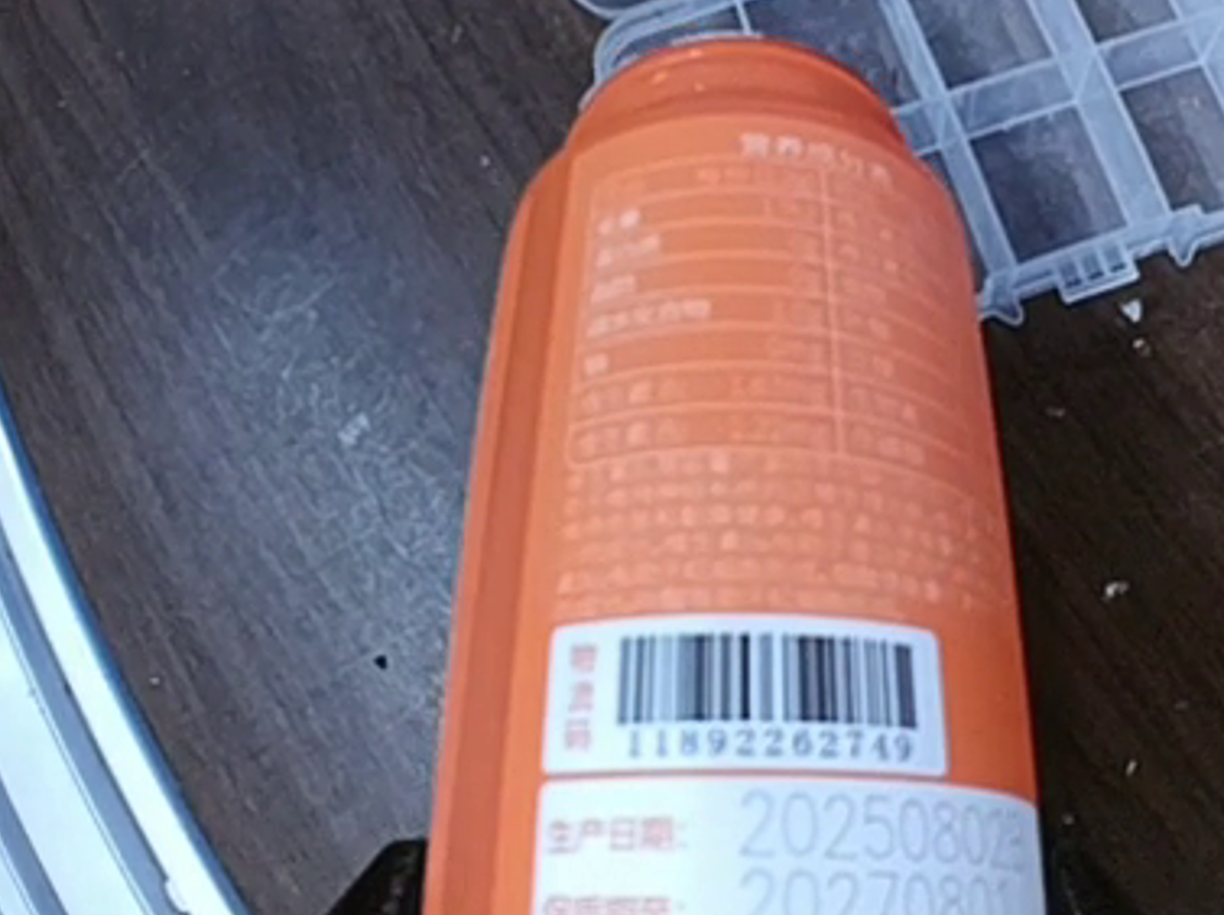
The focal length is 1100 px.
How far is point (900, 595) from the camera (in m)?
0.076
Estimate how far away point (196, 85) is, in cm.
21.0
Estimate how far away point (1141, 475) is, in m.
0.161
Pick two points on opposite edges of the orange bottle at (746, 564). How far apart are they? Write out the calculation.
Physical size ≈ 4.5 cm
Edge pixels: (462, 564), (1014, 564)
Size in pixels = 1014 − 462 = 552 px
